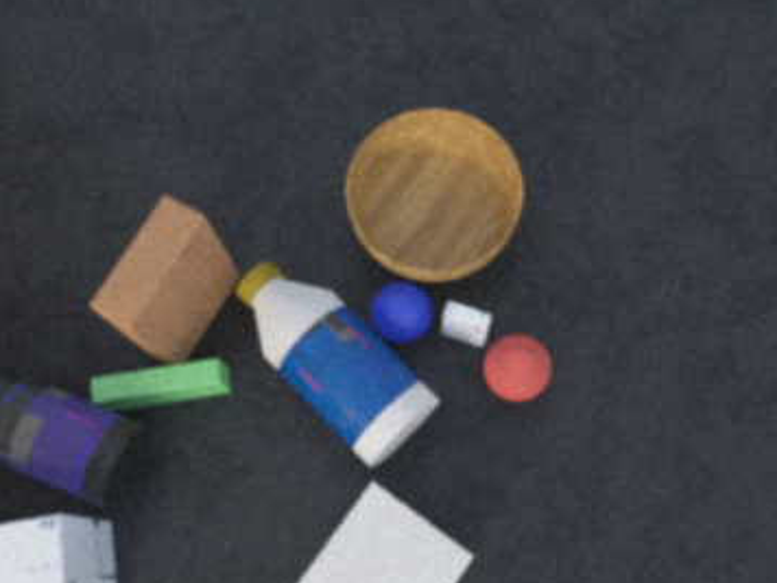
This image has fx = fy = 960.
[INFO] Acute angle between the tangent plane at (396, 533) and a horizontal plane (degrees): 0 deg
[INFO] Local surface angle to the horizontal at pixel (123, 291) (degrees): 0 deg
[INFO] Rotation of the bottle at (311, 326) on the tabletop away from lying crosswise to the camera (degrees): 46 deg
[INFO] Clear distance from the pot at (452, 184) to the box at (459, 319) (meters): 0.020 meters
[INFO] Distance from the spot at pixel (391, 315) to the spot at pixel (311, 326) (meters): 0.056 meters
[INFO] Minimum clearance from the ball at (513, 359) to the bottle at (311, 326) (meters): 0.035 meters
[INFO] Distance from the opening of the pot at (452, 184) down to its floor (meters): 0.043 meters
